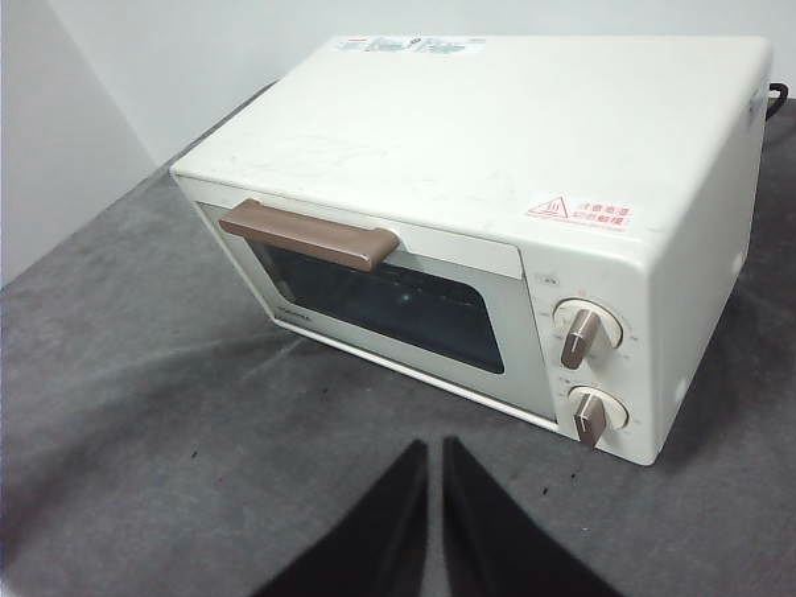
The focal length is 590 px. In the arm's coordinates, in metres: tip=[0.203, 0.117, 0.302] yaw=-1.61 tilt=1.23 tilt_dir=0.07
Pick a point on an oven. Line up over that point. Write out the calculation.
Oven: pixel (528, 119)
Spot straight below the gripper: below the picture
Gap right in the picture ≈ 0.040 m
Gap up in the picture ≈ 0.274 m
Picture right, in the arm's axes = (cos(yaw), sin(yaw)) = (cos(-1.61), sin(-1.61)) = (-0.039, -0.999)
Picture up, in the arm's axes = (-sin(yaw), cos(yaw)) = (0.999, -0.039)
Move = gap right · picture right + gap up · picture up = 0.040 · (-0.039, -0.999) + 0.274 · (0.999, -0.039) = (0.272, -0.051) m
Target = tip + move = (0.203, 0.117) + (0.272, -0.051) = (0.475, 0.066) m
Distance to move = √(0.272² + (-0.051)²) = 0.277 m
Lined up before moving (within 0.02 m)? 0.277 ≥ 0.02, so no
